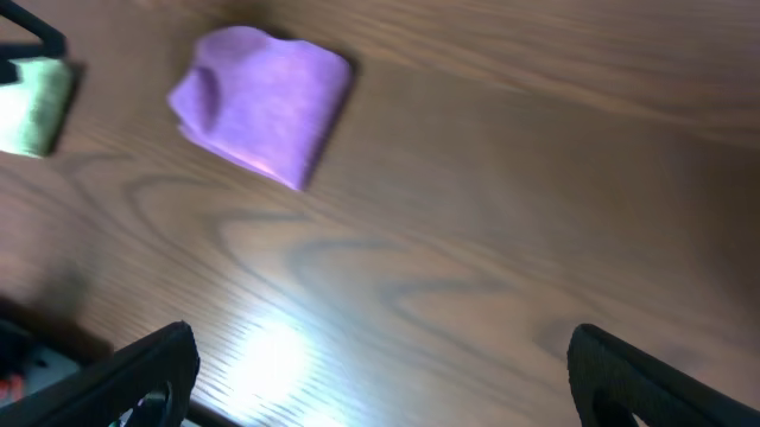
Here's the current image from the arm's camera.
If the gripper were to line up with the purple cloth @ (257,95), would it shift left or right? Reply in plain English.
To line up with the purple cloth @ (257,95), the gripper must shift left.

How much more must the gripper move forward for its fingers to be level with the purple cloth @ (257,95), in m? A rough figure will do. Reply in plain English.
The fingertips would draw even with the purple cloth @ (257,95) after a forward move of 0.32 meters.

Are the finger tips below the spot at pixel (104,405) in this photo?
No.

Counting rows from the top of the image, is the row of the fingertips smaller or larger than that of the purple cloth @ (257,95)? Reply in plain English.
The row number is larger for the fingertips.

